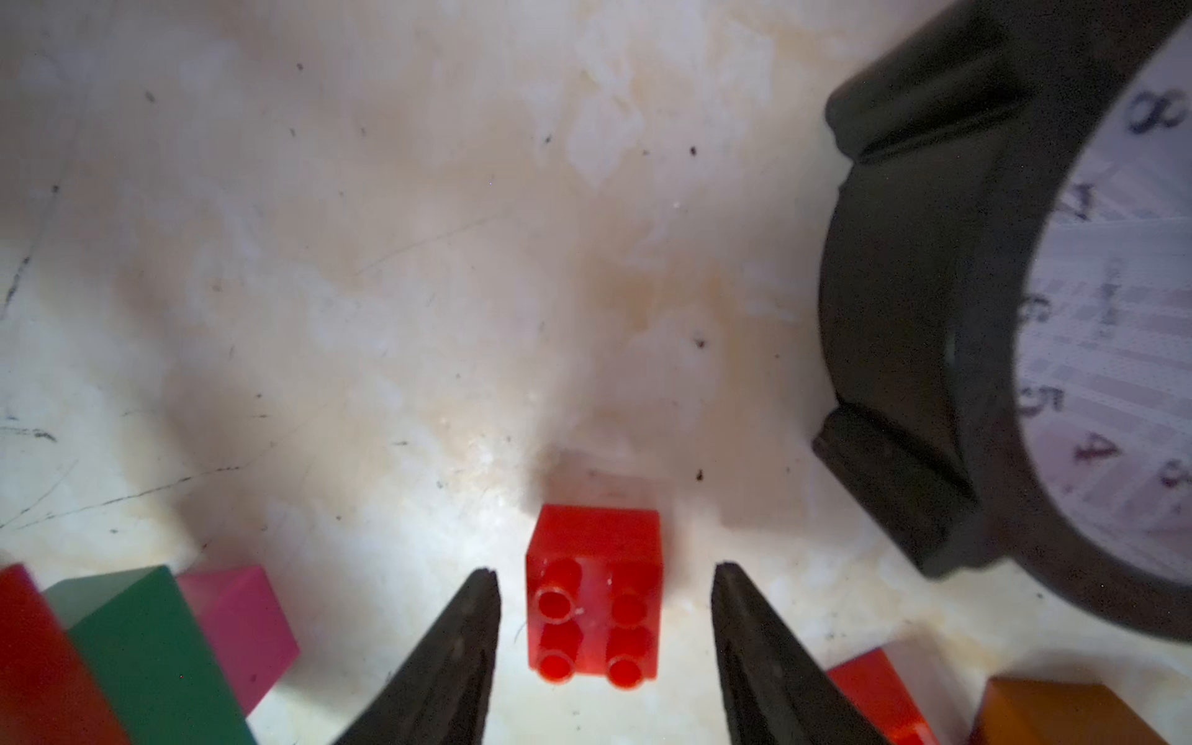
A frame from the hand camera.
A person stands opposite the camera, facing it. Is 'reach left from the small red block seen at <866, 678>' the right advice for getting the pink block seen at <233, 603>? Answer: No.
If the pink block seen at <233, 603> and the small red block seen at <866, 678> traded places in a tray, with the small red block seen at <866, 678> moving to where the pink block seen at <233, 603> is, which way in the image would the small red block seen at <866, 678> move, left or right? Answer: Left.
